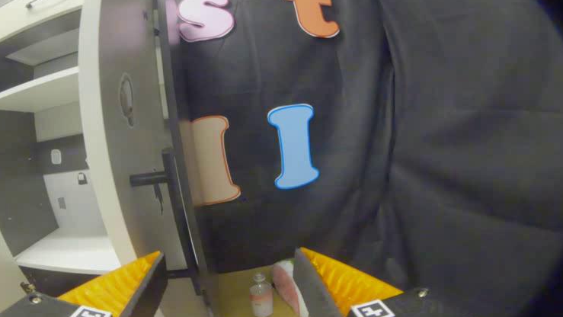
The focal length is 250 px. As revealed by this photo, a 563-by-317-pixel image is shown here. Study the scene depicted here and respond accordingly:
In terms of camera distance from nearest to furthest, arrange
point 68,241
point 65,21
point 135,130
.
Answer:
1. point 135,130
2. point 65,21
3. point 68,241

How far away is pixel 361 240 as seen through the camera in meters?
0.948

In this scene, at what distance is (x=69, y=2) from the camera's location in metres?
0.238

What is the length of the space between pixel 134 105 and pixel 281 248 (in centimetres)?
81.1

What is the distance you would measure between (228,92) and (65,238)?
0.688 m

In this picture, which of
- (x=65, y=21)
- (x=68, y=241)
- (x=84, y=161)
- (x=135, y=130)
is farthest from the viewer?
(x=84, y=161)

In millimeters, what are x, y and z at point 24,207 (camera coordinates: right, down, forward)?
(-627, 152, 340)

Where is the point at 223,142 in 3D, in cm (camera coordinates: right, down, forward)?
(-17.5, -5.7, 72.5)

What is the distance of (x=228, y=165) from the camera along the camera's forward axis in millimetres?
743

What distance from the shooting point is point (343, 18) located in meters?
0.749

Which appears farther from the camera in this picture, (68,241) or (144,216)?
(68,241)

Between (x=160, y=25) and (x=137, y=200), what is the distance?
34.0cm

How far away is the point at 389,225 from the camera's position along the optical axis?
88.5cm

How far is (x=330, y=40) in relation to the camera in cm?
76.2

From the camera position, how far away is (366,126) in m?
0.798

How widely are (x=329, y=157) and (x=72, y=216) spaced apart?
0.852 m

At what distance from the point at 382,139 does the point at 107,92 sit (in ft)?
2.820

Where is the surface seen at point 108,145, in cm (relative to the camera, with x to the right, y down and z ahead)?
(-9.5, -0.8, 11.0)

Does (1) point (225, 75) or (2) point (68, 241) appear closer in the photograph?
(2) point (68, 241)

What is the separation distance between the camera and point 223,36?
0.682m

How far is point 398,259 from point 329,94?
2.552ft

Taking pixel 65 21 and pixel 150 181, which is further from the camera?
pixel 65 21

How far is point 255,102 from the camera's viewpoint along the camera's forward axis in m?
0.736
